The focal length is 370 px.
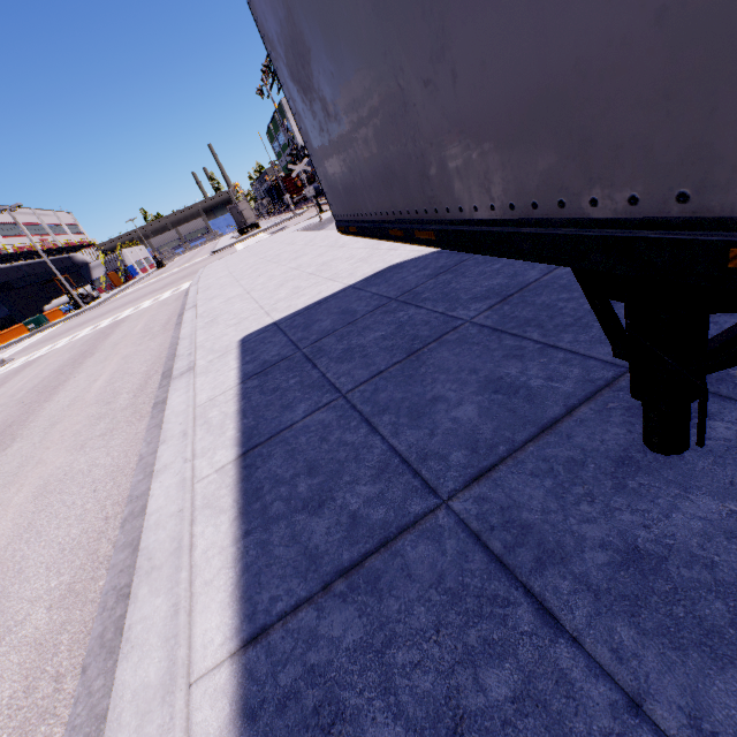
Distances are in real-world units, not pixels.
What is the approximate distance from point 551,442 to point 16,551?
445 centimetres

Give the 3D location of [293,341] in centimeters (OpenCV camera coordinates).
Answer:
(-91, -33, 443)

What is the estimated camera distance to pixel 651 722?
3.05 ft

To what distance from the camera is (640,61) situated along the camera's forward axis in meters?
0.79

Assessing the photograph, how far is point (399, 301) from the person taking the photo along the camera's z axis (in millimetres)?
4234

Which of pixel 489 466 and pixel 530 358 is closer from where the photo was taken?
pixel 489 466

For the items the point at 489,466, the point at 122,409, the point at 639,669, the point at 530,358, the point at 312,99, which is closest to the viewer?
the point at 639,669

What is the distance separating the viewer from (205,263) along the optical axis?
29.2 m

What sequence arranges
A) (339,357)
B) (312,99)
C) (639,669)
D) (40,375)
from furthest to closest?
(40,375) > (339,357) > (312,99) > (639,669)

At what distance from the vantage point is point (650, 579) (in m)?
1.17

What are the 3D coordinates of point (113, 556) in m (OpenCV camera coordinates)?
(-1.79, 1.32, 2.58)

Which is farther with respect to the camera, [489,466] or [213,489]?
[213,489]

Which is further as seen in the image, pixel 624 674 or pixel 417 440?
pixel 417 440

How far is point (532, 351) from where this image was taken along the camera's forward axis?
2.44m

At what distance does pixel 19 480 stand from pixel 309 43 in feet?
19.1

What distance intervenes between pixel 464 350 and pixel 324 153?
83.5 inches

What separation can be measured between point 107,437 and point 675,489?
5.71m

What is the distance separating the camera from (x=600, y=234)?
105 cm

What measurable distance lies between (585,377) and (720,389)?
0.55 meters

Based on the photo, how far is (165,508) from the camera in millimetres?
2453

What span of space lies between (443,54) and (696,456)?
5.89 ft

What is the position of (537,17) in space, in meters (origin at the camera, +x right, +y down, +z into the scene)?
(0.44, -0.91, 0.95)

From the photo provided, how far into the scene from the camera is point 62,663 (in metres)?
2.07
